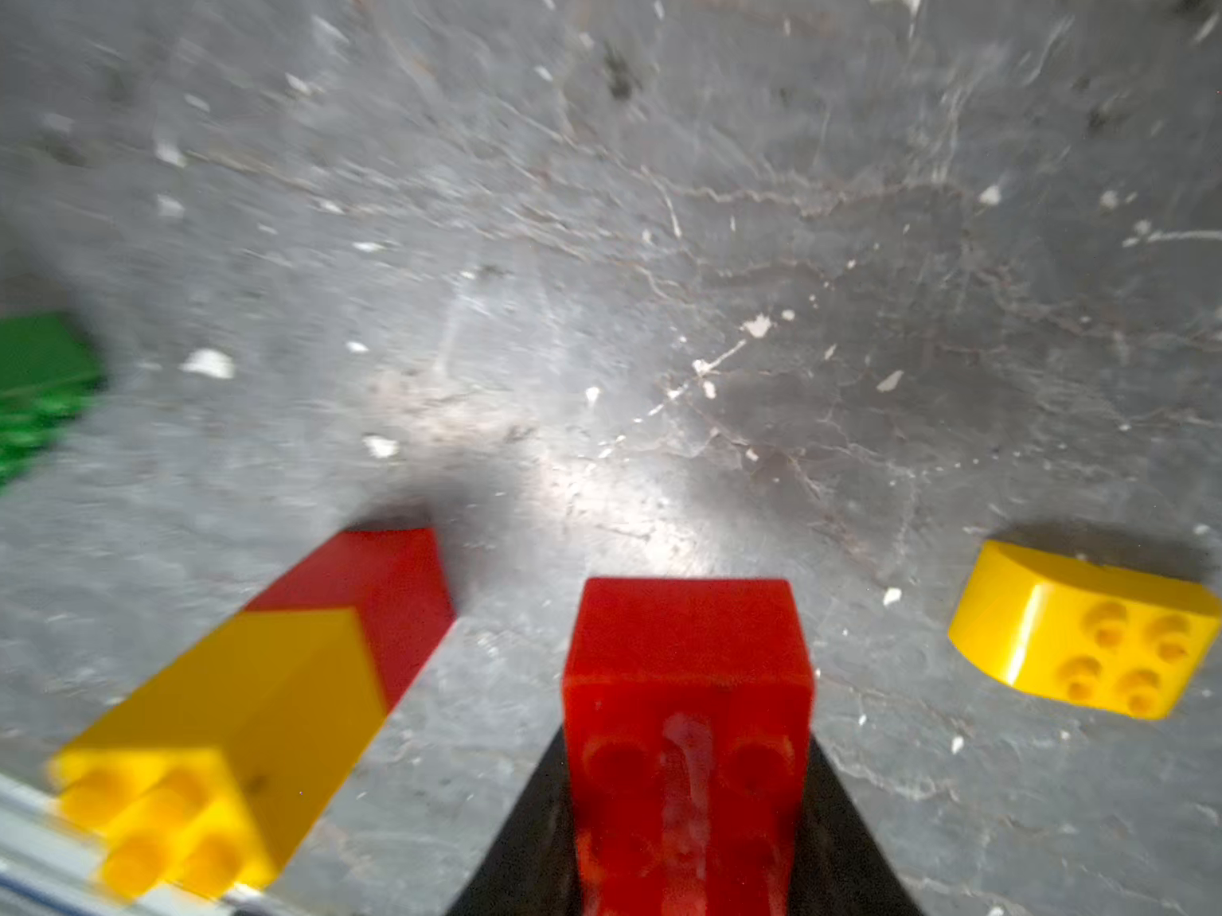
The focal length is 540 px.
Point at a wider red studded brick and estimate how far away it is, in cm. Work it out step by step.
Location: (689, 675)
Endpoints: (568, 747), (807, 747)
Apparent size = 807 - 568 = 239 px
True size ≈ 3.1 cm
Distance from the camera = focal length * true size / apparent size = 540 * 3.1 / 239 = 7.0 cm
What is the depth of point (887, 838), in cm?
19.1
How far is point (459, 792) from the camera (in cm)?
19.7
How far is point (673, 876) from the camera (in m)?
0.073
